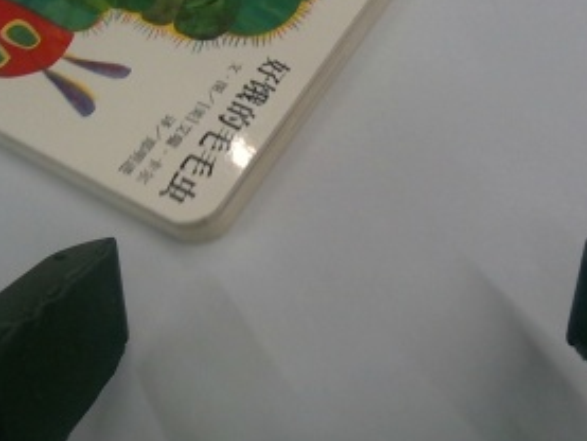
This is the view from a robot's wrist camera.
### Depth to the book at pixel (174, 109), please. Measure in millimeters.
Roughly 121 mm from the viewpoint.

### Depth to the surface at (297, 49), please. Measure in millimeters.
Roughly 131 mm from the viewpoint.

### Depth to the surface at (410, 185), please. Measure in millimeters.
Roughly 125 mm from the viewpoint.

